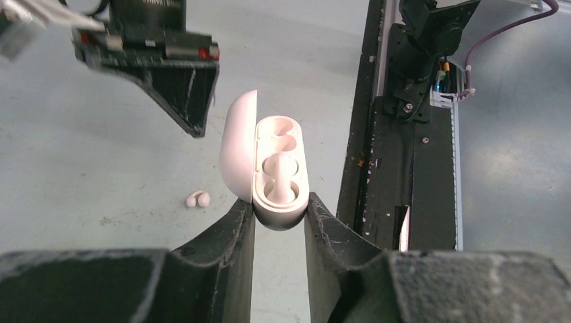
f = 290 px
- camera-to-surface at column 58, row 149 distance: 371 mm
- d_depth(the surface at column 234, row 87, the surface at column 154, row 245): 104 mm
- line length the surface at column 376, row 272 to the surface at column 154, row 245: 342 mm
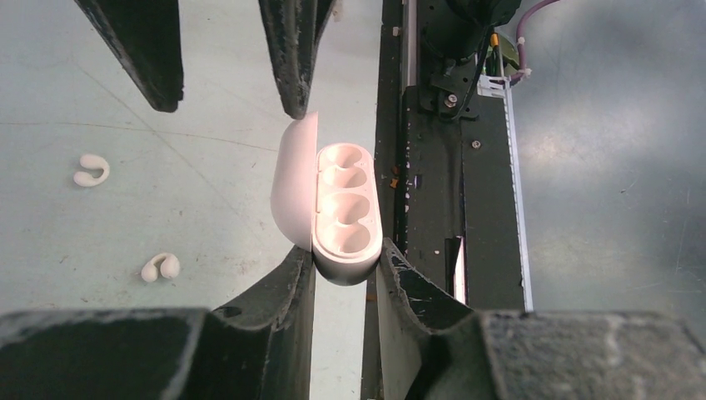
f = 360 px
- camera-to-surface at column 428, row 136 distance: 380 mm
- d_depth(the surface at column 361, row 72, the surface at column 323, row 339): 101 mm
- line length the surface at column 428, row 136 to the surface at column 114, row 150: 298 mm
